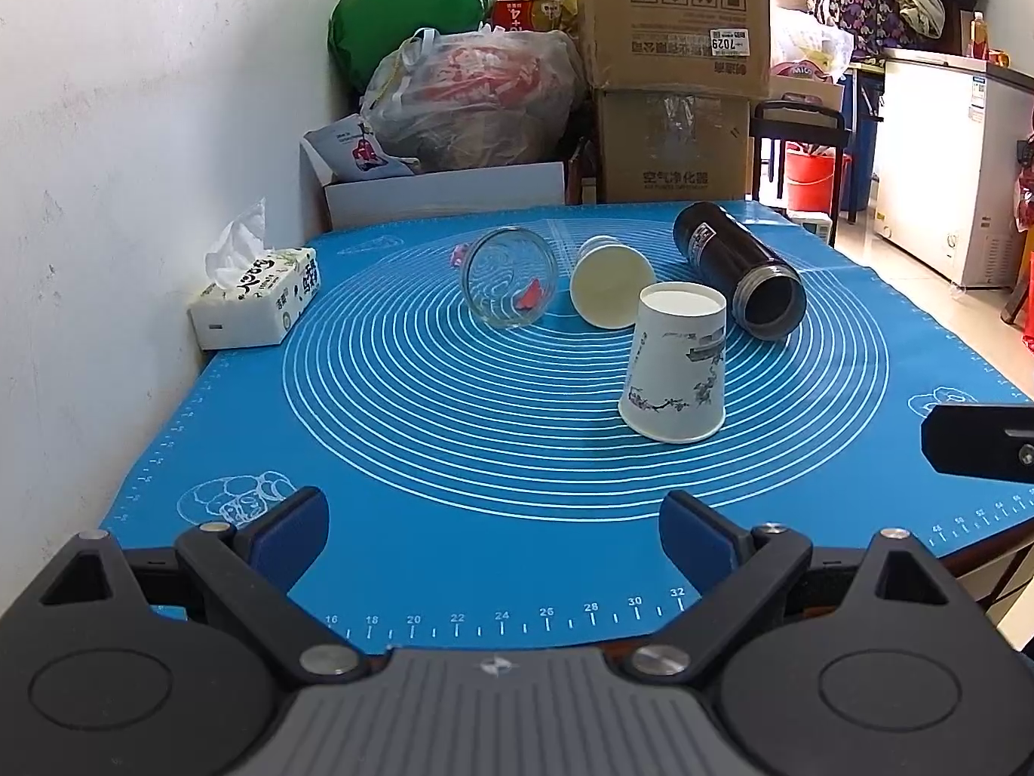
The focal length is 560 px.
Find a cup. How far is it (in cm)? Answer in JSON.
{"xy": [670, 401], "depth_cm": 31.2}
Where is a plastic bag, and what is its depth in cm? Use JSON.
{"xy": [474, 98], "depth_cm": 80.0}
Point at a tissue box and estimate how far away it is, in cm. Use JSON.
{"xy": [256, 313], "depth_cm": 46.5}
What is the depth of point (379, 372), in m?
0.425
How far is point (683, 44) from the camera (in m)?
0.659
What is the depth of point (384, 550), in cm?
26.7
